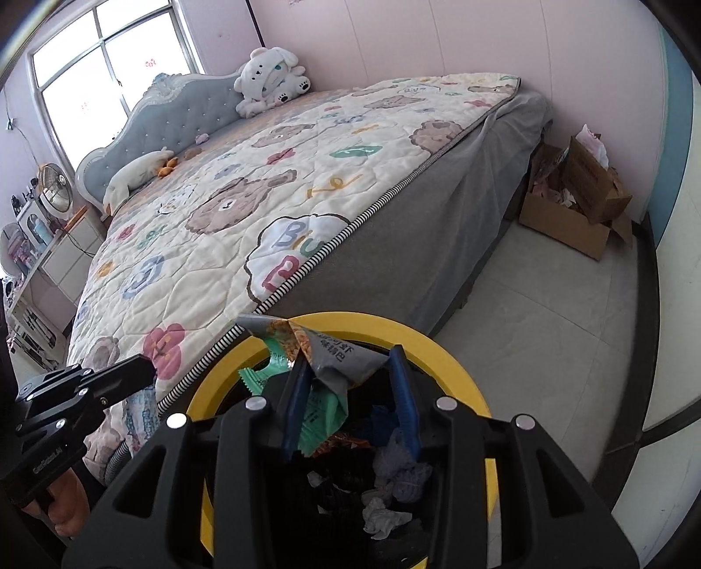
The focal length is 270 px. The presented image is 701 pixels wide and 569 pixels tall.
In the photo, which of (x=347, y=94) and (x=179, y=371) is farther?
(x=347, y=94)

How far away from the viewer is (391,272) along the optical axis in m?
0.39

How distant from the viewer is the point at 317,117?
0.87m

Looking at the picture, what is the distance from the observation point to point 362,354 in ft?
0.36

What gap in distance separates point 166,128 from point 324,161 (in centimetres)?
206.1

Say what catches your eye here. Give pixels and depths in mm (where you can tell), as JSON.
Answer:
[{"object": "cardboard box", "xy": [570, 219], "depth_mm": 827}, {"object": "white-and-blue wrapper", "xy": [145, 416]}, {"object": "bin", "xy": [444, 357], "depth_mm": 200}, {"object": "green snack wrapper", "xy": [307, 350], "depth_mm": 108}]

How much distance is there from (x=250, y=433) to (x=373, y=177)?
36.9 cm

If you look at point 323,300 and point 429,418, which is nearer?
point 429,418

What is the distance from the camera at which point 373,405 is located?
373mm

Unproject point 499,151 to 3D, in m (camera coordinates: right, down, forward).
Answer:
(0.370, -0.335, 0.545)

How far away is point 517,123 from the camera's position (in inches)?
23.95

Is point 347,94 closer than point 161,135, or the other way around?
point 347,94

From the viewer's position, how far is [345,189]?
1.193 feet

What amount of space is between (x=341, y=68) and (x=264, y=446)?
7.176ft

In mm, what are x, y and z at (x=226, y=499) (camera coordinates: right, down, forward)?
(-28, 49, 41)

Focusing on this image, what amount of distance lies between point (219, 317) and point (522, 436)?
0.916ft

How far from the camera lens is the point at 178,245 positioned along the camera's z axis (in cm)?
39.6

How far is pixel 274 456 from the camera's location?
6.2 cm
